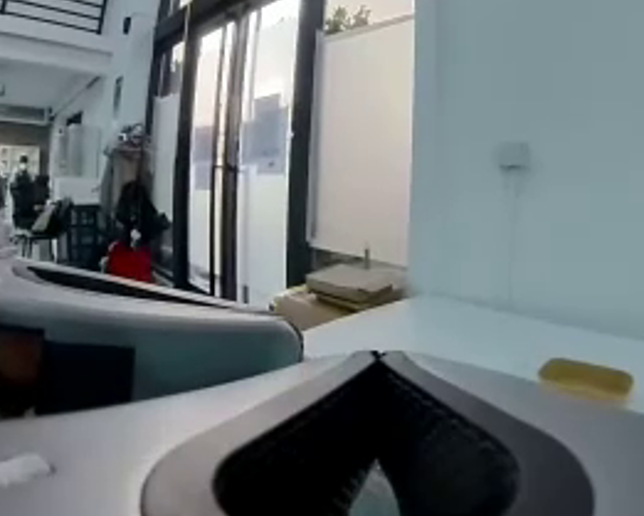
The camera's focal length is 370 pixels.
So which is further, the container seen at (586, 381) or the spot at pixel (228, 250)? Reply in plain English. I think the spot at pixel (228, 250).
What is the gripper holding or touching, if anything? It doesn't appear to be holding anything that can be seen.
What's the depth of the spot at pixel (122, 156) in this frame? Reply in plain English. Roughly 3.16 m.
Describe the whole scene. A pale grey and black device fills the foreground, with a white surface and a small yellow object to its right. Behind it are tall dark-framed glass doors, a pale blue wall with a small white box on it, and a beige boxy object near the corner. On the left, coats or bags hang by the doors, with something bright red below them, and a room with chairs stretches into the background.
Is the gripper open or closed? I can't tell for sure
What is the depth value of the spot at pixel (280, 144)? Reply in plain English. 2.25 m, roughly.
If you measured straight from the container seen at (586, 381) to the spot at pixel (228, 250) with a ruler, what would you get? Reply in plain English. approx 2.51 m
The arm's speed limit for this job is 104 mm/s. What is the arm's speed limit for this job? 104 mm/s
